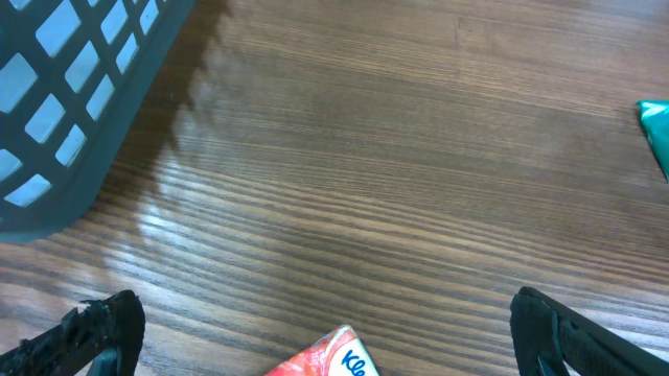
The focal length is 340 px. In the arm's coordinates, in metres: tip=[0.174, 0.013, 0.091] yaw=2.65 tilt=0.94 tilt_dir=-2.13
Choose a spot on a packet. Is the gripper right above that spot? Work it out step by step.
Packet: at (336, 356)
Going straight down, the gripper lands at: (318, 334)
Gap right in the image ~ 0.007 m
Gap up in the image ~ -0.010 m
Image right, in the arm's axes = (cos(yaw), sin(yaw)) = (cos(2.65), sin(2.65)) = (-0.882, 0.472)
Image up, in the arm's axes = (-sin(yaw), cos(yaw)) = (-0.472, -0.882)
Move = gap right * image right + gap up * image up = 0.007 * (-0.882, 0.472) + (-0.010) * (-0.472, -0.882) = (-0.001, 0.012) m
New position = tip + move = (0.174, 0.013) + (-0.001, 0.012) = (0.173, 0.025) m
Length of the move = sqrt((-0.001)**2 + 0.012**2) = 0.012 m
Lined up (within 0.02 m)? 0.012 < 0.02, so yes
